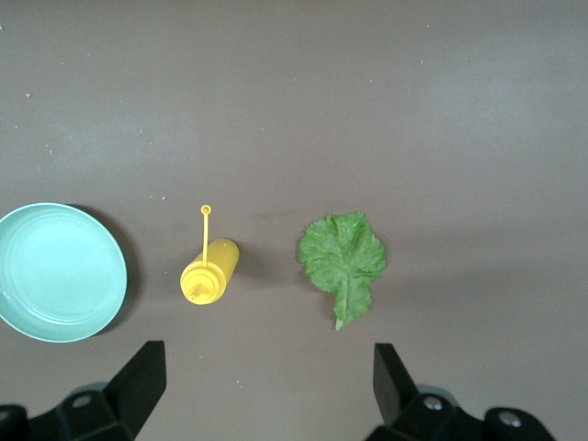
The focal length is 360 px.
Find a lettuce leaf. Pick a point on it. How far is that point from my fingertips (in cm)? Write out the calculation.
Where the fingertips would meet: at (273, 351), depth ≈ 16.4 cm
Lettuce leaf: at (342, 254), depth ≈ 49.8 cm
Forward = object depth − fingertip depth = 49.8 − 16.4 = 33.4 cm
Right of the fingertips ≈ 7.5 cm
Down from the fingertips ≈ -1.4 cm
Distance = √(forward² + right² + down²) = √(33.4² + 7.5² + (-1.4)²) = 34.3 cm
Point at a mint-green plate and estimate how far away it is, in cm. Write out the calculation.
Location: (62, 261)
Edges: (63, 205), (63, 342)
Apparent size = 342 − 205 = 137 px
Actual size ≈ 19.4 cm
Distance = focal length × actual size / apparent size = 360 × 19.4 / 137 = 51.0 cm
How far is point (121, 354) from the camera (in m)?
0.526
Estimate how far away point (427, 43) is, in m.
0.469
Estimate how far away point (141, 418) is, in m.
0.124
